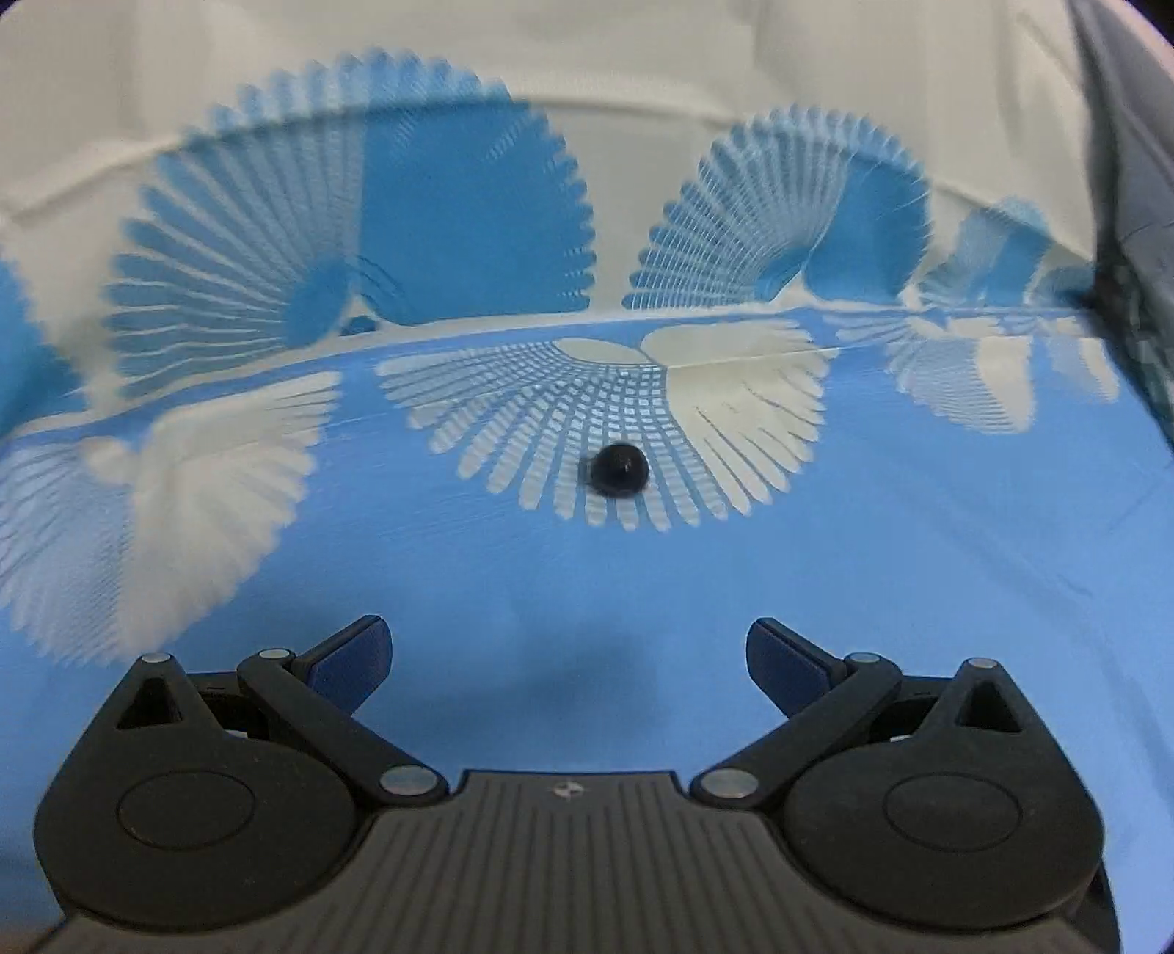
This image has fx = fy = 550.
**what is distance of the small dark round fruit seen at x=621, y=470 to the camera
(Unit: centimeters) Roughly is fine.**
24 cm.

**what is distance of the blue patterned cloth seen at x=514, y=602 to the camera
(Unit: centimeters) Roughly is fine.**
22 cm.

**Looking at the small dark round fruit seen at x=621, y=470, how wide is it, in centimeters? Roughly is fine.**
3 cm.

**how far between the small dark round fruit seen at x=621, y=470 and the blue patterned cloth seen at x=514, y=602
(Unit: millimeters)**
75 mm.

